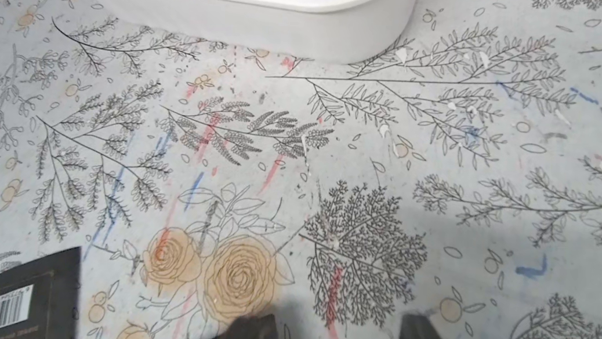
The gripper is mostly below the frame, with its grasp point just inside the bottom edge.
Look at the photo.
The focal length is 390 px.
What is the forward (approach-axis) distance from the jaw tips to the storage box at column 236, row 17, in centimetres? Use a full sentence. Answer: In the gripper's forward direction, the gap from the tips to the storage box at column 236, row 17 measures 14.4 cm.
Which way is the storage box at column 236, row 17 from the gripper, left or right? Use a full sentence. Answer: With the gripper as reference, the storage box at column 236, row 17 sits to the left.
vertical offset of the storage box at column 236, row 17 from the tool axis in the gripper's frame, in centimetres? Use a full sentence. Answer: In the gripper frame, the storage box at column 236, row 17's up/down displacement from the approach line is 3.8 cm up.
